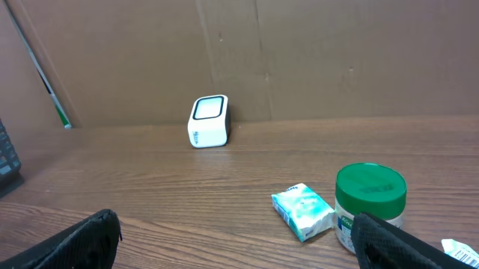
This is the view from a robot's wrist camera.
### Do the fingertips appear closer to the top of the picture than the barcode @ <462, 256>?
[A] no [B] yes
[B]

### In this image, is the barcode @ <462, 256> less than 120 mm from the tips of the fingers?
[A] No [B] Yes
[A]

